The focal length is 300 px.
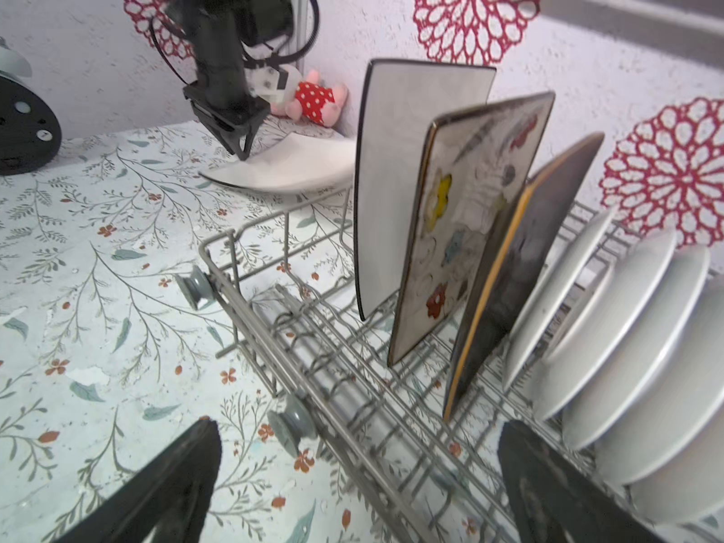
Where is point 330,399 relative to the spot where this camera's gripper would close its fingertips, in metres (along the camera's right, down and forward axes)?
(-0.027, 0.058, 0.178)

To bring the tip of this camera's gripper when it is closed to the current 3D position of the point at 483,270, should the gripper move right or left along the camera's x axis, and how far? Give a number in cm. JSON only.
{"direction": "right", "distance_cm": 7.2}

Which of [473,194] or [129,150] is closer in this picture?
[473,194]

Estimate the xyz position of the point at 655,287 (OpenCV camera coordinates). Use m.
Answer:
(0.190, 0.010, 0.198)

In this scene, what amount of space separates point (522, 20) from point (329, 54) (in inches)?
15.60

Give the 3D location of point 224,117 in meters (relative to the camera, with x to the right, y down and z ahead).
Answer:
(-0.181, -0.190, 0.396)

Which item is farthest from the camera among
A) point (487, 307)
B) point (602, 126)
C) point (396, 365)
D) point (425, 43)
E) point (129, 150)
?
point (425, 43)

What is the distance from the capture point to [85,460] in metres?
0.21

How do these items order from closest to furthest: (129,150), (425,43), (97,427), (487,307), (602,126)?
(487,307), (97,427), (602,126), (129,150), (425,43)

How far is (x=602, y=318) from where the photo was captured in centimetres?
20.8

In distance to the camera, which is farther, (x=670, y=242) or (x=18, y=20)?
(x=18, y=20)

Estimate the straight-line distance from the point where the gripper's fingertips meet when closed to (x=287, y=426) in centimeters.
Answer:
9.0

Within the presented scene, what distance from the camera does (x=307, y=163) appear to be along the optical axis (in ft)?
1.79

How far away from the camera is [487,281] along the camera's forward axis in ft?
0.57

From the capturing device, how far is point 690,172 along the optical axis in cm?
36.9

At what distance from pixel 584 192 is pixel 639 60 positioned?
0.15 metres

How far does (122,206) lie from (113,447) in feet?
0.94

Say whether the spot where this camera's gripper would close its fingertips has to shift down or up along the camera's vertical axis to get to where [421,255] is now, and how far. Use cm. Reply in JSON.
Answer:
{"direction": "up", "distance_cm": 6.0}

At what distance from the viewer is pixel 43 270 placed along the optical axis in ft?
1.00

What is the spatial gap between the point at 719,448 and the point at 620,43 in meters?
0.42

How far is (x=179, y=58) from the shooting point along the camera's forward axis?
1.858 feet

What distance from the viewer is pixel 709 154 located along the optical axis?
0.35 meters

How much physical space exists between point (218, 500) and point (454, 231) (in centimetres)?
26.0

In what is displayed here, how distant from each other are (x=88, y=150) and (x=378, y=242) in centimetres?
47.9

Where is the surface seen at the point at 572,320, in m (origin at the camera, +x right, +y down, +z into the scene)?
(0.166, 0.036, 0.242)

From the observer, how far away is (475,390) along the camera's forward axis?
1.000 feet

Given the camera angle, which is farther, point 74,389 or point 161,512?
point 74,389
